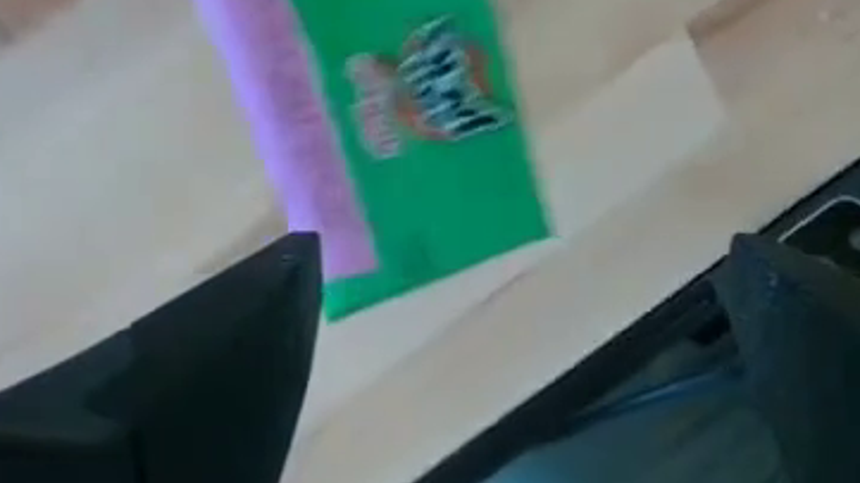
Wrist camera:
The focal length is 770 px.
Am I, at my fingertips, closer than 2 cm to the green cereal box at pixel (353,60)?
no
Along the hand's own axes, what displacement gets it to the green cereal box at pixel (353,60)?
2.6 cm left, 2.8 cm up, 1.1 cm forward
